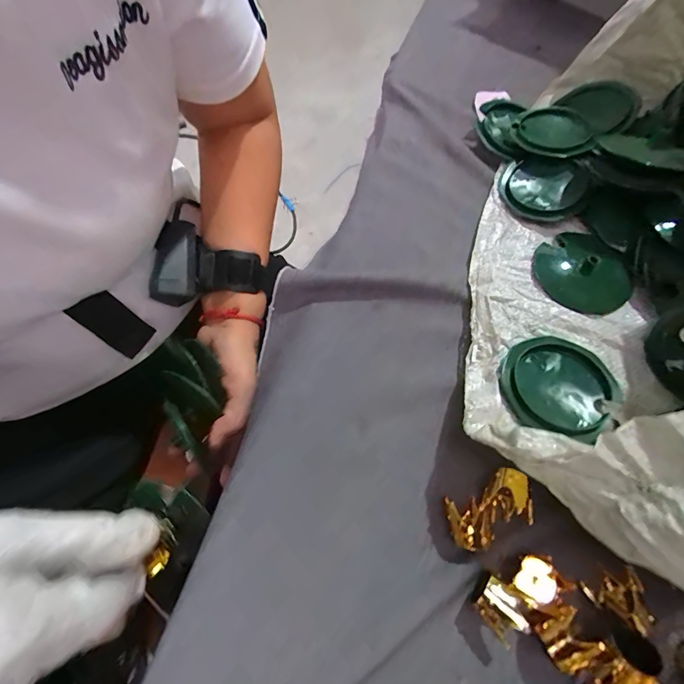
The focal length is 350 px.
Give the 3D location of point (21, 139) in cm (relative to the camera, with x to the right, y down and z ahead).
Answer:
(-15.1, -9.5, 16.6)

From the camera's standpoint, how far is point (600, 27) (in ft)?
1.070

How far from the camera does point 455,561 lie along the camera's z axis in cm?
21.0

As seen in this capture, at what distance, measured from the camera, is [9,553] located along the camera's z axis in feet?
0.552

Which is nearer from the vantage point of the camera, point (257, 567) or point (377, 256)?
point (257, 567)

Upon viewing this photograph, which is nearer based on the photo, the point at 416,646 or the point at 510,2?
the point at 416,646

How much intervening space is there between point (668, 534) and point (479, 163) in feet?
1.041

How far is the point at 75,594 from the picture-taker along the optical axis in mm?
178

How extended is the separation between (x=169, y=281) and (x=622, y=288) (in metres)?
0.376

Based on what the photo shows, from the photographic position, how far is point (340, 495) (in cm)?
22.8

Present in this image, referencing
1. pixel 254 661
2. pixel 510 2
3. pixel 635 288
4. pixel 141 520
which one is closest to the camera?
pixel 254 661

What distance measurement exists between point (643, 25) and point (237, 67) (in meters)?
0.361

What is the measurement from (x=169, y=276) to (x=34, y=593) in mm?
213

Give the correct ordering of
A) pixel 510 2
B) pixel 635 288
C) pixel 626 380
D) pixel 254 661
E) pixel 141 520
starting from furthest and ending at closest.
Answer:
pixel 510 2, pixel 635 288, pixel 626 380, pixel 141 520, pixel 254 661

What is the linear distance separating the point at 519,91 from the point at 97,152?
395 mm

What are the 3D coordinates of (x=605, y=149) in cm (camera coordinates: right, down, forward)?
(21.7, -15.9, 29.1)

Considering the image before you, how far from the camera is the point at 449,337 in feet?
0.893

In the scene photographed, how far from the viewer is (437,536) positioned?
21.8 centimetres

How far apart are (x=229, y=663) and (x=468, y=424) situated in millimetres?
185

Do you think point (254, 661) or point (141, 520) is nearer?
point (254, 661)

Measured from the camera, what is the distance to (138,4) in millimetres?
179

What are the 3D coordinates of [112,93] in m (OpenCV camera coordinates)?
(-0.125, -0.135, 0.192)

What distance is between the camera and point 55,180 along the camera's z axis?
18.3cm
